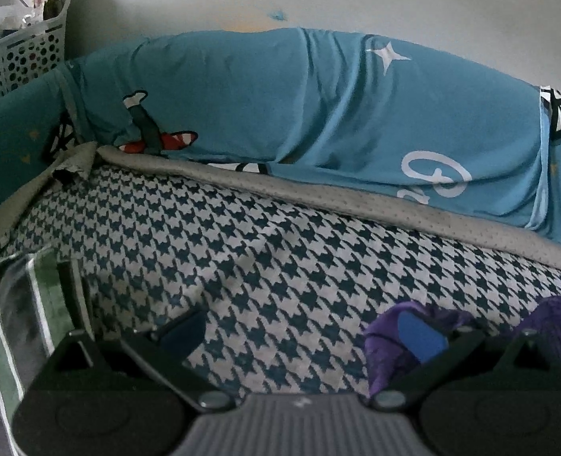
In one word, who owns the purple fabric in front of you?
Unknown

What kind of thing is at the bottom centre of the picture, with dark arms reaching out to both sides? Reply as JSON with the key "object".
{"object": "gripper"}

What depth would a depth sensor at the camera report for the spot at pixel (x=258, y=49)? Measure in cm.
29.2 centimetres

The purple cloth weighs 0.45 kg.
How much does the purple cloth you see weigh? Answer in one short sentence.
The purple cloth weighs 0.45 kg.

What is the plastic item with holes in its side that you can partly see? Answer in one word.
Basket

